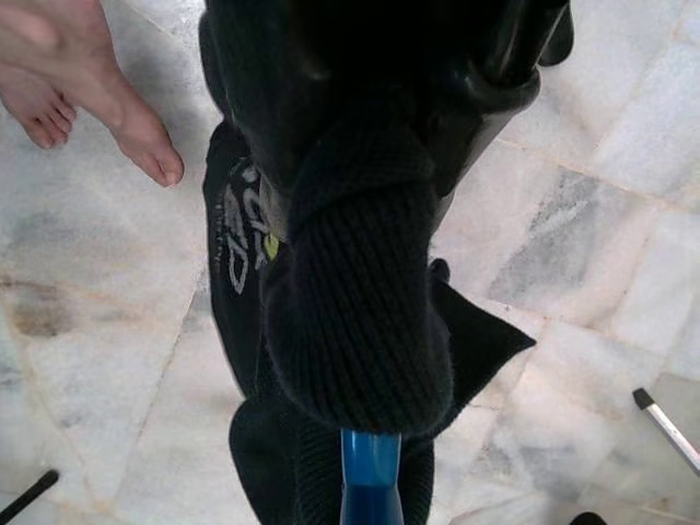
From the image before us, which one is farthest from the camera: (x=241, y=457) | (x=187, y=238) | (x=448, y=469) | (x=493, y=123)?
(x=448, y=469)

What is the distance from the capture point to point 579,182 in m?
0.696

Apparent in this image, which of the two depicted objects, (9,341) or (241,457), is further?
(9,341)

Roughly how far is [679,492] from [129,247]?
3.728 feet

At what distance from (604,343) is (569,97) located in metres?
0.428

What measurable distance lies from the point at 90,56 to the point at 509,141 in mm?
541

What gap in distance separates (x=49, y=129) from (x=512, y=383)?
79.9 cm

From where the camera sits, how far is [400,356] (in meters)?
0.055

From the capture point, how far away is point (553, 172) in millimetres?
682

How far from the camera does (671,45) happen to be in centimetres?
64.3

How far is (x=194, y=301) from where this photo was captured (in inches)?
26.31

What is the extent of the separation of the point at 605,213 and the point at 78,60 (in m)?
0.742

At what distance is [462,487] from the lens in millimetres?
815

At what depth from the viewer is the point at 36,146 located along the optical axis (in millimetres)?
573

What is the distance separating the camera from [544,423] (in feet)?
2.643

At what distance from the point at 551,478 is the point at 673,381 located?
29.2 centimetres

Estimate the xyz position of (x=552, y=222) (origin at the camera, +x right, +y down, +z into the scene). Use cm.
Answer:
(32.2, -7.4, 70.3)

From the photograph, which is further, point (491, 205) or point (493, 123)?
point (491, 205)

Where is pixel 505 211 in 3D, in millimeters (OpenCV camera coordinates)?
(240, -90, 688)

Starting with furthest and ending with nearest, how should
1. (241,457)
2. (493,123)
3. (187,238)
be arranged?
(187,238), (241,457), (493,123)

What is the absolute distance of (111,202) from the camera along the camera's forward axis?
23.96 inches

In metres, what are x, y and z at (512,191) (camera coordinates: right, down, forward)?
(0.248, -0.120, 0.682)
